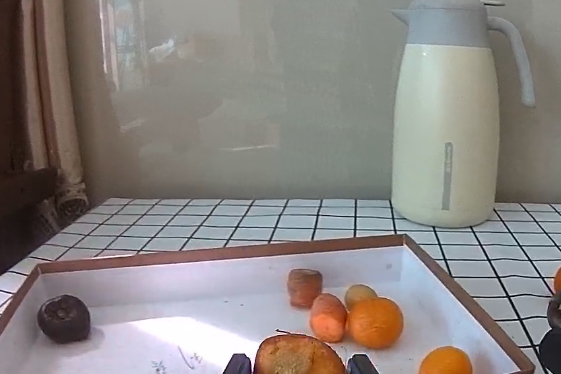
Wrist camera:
- Quick check: how far is the box at (170, 317) from the bigger orange at (375, 320)? Round it.
- 17 cm.
- What does the bigger orange at (375, 320) measure across? Round it.
- 4 cm.
